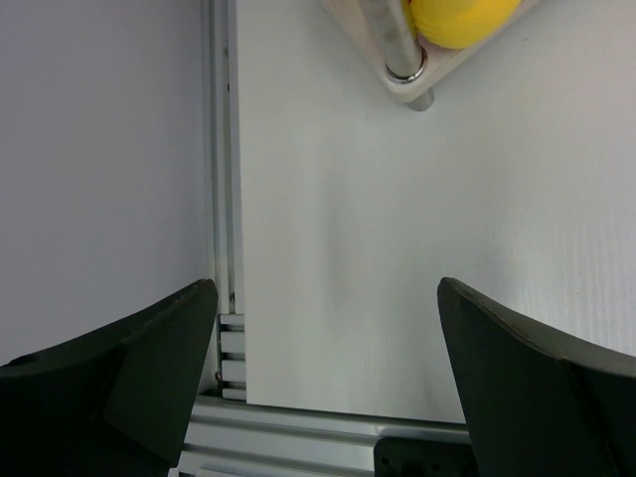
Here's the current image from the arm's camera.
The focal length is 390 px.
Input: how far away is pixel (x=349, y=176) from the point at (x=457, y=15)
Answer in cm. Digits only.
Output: 16.3
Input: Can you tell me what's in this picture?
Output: Two black gripper fingers are over a plain white surface, with the corner of a small rack holding something yellow at the top and metal framing at the left and bottom.
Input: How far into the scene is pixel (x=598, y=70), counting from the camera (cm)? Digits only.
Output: 28.4
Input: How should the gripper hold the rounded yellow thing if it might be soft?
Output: Gently, without squeezing hard
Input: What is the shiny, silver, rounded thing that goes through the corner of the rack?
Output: A metal post
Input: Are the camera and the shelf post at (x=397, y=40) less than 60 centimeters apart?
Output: yep
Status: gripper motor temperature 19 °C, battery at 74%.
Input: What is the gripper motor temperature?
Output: The gripper motor temperature is 19 °C.
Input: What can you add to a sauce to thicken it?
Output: Cornstarch mixed with cold water
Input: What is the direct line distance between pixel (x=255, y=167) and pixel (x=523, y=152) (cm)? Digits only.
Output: 24.2
